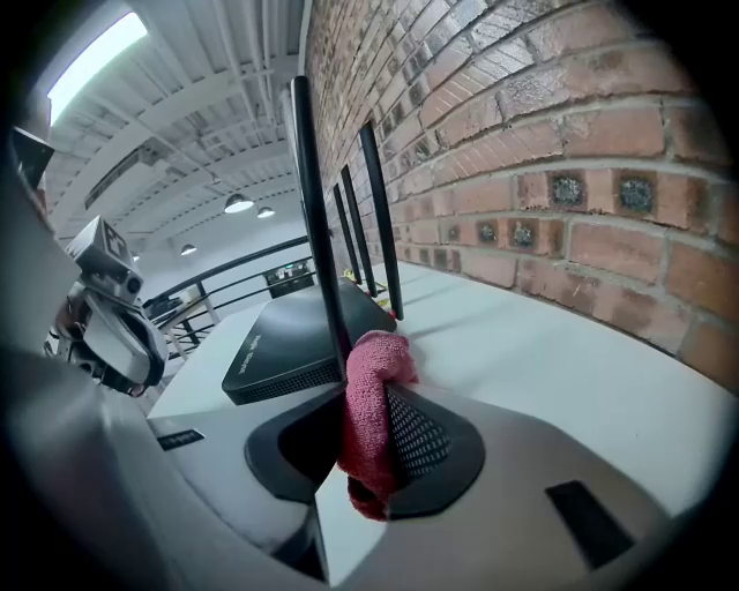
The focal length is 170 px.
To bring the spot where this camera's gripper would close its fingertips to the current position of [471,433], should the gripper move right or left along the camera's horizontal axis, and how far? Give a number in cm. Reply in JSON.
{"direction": "right", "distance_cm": 4.2}

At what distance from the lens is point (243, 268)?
9.151 feet

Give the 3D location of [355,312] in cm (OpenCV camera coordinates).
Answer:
(-1.6, 2.3, 20.3)

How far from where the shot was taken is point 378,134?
1.363 ft

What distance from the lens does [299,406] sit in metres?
0.069

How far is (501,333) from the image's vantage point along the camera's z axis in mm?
166

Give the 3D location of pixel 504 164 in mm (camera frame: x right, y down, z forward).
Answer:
(189, -180, 174)

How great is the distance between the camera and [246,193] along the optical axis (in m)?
3.652

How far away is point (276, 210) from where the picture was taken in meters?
4.185

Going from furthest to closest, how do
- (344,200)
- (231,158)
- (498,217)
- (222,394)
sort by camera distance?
1. (231,158)
2. (344,200)
3. (498,217)
4. (222,394)

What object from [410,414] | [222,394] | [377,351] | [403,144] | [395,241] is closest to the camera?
[410,414]

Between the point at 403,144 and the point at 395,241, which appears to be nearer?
the point at 403,144

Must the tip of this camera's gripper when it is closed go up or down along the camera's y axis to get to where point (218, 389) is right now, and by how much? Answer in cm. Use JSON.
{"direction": "down", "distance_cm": 8.0}

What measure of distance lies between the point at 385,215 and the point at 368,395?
14.3 cm

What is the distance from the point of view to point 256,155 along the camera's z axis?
2427 millimetres

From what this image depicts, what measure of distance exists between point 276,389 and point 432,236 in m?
0.408

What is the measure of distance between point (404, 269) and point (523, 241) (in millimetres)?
306

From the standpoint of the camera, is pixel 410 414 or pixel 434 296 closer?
pixel 410 414

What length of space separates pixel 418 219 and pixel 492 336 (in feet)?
1.111

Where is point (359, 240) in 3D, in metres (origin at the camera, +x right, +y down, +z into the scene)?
(-0.014, -0.075, 0.245)

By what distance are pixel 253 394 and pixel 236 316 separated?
1.448ft

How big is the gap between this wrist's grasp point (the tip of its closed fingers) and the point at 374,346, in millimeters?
22

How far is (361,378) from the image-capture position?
0.094 meters

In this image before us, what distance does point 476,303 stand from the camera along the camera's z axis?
0.769 ft

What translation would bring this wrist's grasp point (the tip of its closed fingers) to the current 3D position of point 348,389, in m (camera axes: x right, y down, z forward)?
(-0.005, 0.003, -0.014)

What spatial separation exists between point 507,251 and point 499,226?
0.040 metres

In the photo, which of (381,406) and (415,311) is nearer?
(381,406)
